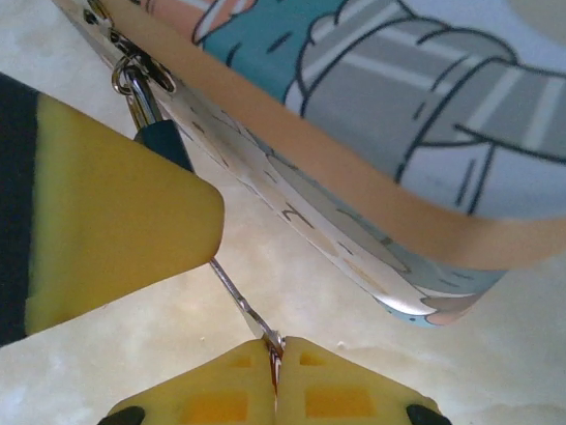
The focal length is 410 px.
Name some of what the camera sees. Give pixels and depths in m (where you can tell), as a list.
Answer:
- padlock [168,148]: 0.090 m
- key [239,301]

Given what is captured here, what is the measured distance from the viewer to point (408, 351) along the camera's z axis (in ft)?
0.368

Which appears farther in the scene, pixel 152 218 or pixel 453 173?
pixel 152 218

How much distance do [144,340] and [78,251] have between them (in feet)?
0.288

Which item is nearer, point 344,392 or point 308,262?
point 344,392

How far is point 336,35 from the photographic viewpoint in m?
0.046

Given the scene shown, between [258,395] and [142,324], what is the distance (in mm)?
85

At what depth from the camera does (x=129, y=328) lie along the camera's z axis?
14.0 cm

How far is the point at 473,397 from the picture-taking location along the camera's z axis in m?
0.105

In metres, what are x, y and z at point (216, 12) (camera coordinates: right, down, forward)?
(-0.009, -0.027, 0.054)

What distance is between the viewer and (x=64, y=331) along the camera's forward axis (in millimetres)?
148

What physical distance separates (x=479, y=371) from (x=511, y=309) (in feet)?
0.060

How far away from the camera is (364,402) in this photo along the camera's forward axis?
0.068 meters

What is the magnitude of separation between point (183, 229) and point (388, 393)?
0.046m

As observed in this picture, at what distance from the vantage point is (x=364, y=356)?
0.115 m

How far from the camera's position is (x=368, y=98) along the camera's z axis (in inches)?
1.59

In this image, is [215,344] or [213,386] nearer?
[213,386]

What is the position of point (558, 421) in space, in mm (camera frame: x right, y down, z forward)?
(65, 49, 98)
